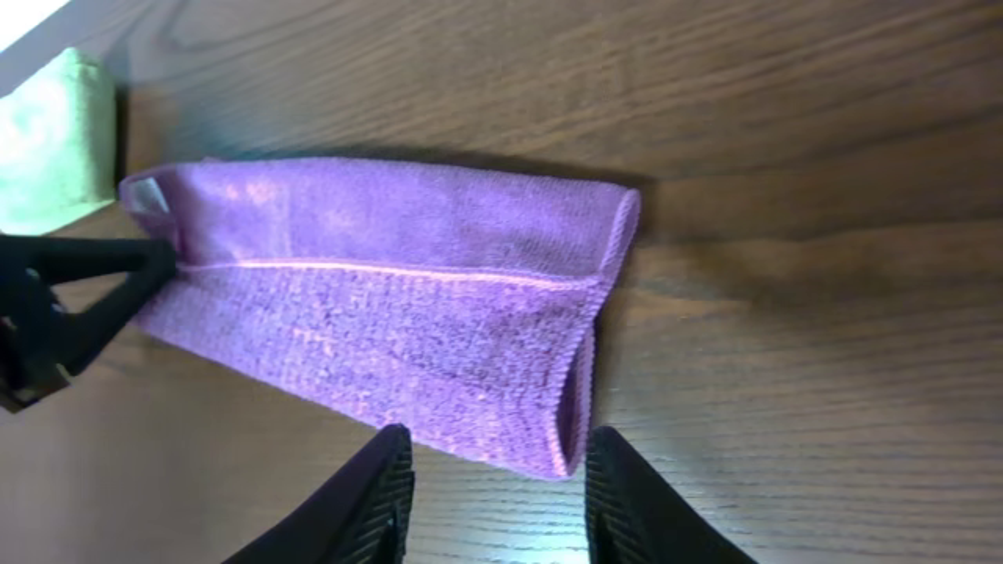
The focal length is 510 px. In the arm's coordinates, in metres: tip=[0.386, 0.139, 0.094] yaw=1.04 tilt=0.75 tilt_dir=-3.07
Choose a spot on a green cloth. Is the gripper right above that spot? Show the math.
Green cloth: at (57, 112)
Going straight down, the gripper lands at: (629, 419)
Gap right in the picture ≈ -0.391 m
Gap up in the picture ≈ 0.197 m
Picture right, in the arm's axes = (cos(yaw), sin(yaw)) = (cos(1.04), sin(1.04)) = (0.506, 0.862)
Picture up, in the arm's axes = (-sin(yaw), cos(yaw)) = (-0.862, 0.506)
Move = gap right × picture right + gap up × picture up = -0.391 × (0.506, 0.862) + 0.197 × (-0.862, 0.506) = (-0.368, -0.237) m
New position = tip + move = (0.386, 0.139) + (-0.368, -0.237) = (0.018, -0.098) m
Length of the move = √((-0.368)² + (-0.237)²) = 0.438 m
Lined up (within 0.02 m)? 0.438 ≥ 0.02, so no
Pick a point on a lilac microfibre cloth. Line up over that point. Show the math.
Lilac microfibre cloth: at (392, 284)
Going straight down, the gripper lands at: (629, 419)
Gap right in the picture ≈ -0.098 m
Gap up in the picture ≈ 0.054 m
Picture right, in the arm's axes = (cos(yaw), sin(yaw)) = (cos(1.04), sin(1.04)) = (0.506, 0.862)
Picture up, in the arm's axes = (-sin(yaw), cos(yaw)) = (-0.862, 0.506)
Move = gap right × picture right + gap up × picture up = -0.098 × (0.506, 0.862) + 0.054 × (-0.862, 0.506) = (-0.096, -0.057) m
New position = tip + move = (0.386, 0.139) + (-0.096, -0.057) = (0.290, 0.082) m
Length of the move = √((-0.096)² + (-0.057)²) = 0.112 m
Already lined up (within 0.02 m)? 0.112 ≥ 0.02, so no
